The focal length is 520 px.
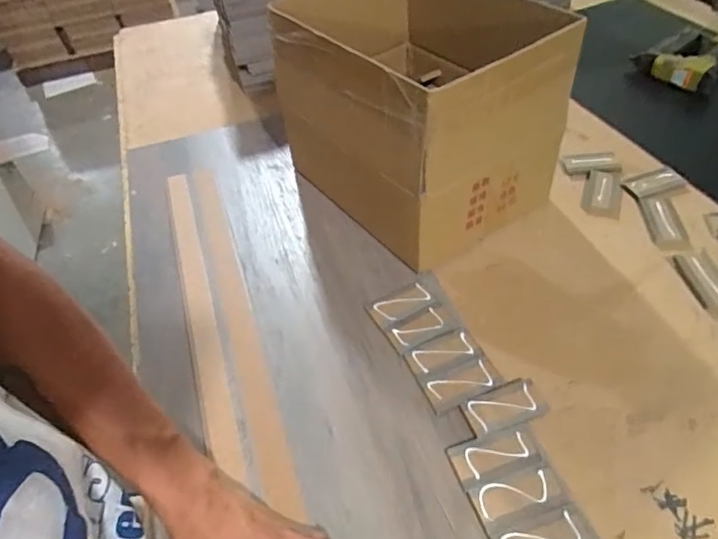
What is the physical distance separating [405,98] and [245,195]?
374mm

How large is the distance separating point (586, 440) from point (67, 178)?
2445 mm

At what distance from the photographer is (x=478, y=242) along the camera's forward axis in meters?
0.685

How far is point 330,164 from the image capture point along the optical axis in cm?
70.9

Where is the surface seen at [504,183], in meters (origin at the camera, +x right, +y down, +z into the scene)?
(0.183, -0.108, 0.653)

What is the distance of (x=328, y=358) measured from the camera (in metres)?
0.576

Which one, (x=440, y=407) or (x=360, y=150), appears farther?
(x=360, y=150)

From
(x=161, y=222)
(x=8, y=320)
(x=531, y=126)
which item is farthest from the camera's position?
(x=161, y=222)

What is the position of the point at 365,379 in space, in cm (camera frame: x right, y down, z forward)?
(0.7, 12.0, 56.2)

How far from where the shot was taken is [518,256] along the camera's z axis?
67.4 centimetres

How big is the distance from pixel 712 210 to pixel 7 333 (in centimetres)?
80.1

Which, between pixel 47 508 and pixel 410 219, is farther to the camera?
pixel 410 219

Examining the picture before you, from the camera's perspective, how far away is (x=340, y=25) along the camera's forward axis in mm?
819

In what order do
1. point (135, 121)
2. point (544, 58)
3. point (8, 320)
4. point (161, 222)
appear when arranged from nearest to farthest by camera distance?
point (8, 320) < point (544, 58) < point (161, 222) < point (135, 121)

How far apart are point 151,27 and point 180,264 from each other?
0.903 m

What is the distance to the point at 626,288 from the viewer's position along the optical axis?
0.633m

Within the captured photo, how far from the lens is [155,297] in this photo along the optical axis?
67.5 centimetres

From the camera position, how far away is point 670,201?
2.341 feet

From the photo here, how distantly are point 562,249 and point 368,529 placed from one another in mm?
425

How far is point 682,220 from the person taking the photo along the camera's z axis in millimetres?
694

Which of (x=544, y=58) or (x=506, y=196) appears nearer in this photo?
(x=544, y=58)

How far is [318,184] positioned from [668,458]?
547 mm

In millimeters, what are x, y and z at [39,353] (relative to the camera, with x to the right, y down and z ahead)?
(-229, 60, 371)
